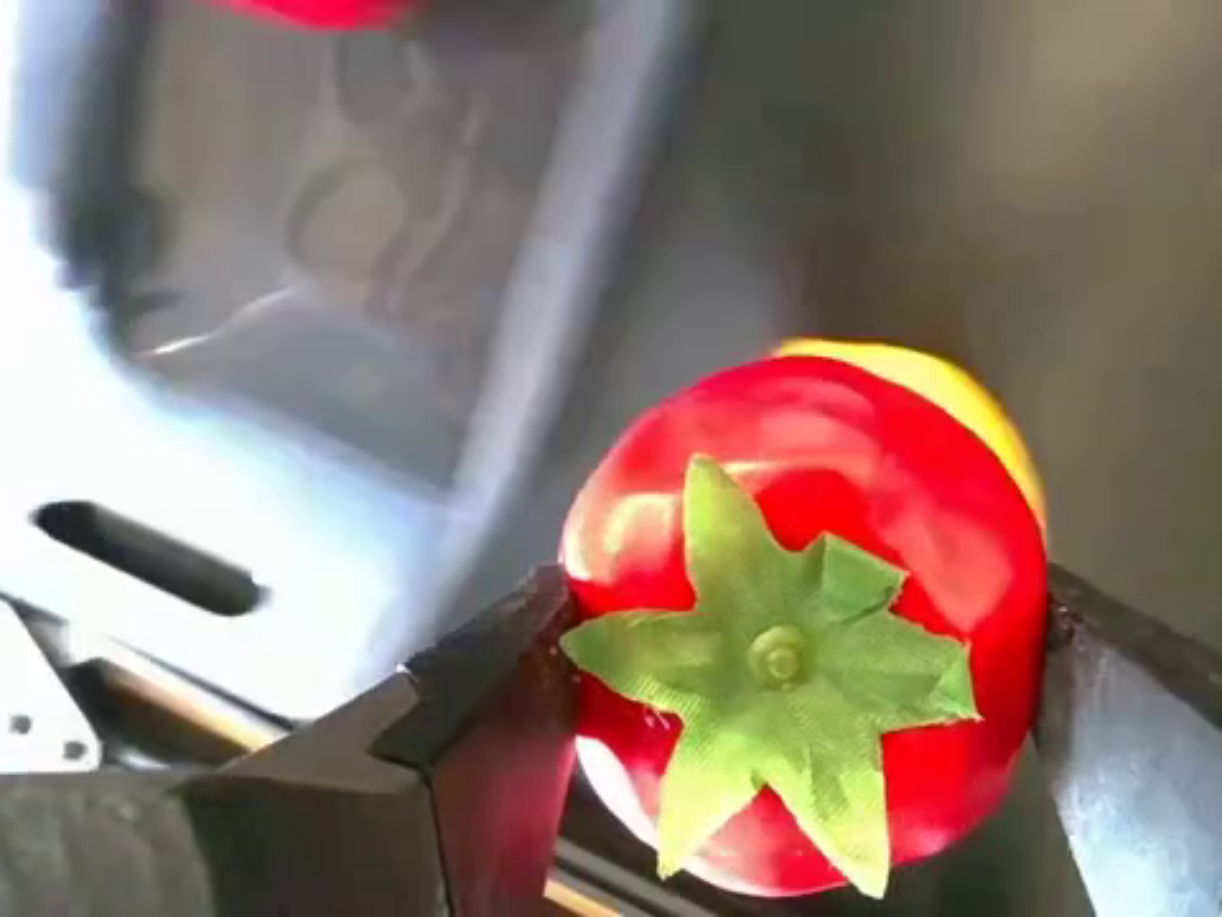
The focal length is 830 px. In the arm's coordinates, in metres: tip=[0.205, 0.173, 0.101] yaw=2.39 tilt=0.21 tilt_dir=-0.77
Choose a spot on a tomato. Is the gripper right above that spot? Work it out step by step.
Tomato: at (785, 666)
Where the gripper would land: (801, 608)
Gap right in the picture ≈ 0.001 m
Gap up in the picture ≈ 0.006 m (measured parallel to the ground, though from here the point appears below the landing spot)
Picture right, in the arm's axes = (cos(yaw), sin(yaw)) = (cos(2.39), sin(2.39)) = (-0.731, 0.683)
Picture up, in the arm's axes = (-sin(yaw), cos(yaw)) = (-0.683, -0.731)
Move = gap right × picture right + gap up × picture up = 0.001 × (-0.731, 0.683) + 0.006 × (-0.683, -0.731) = (-0.005, -0.004) m
Goal = tip + move = (0.205, 0.173) + (-0.005, -0.004) = (0.200, 0.169) m
Length of the move = √((-0.005)² + (-0.004)²) = 0.006 m
Lined up (within 0.02 m)? 0.006 < 0.02, so yes
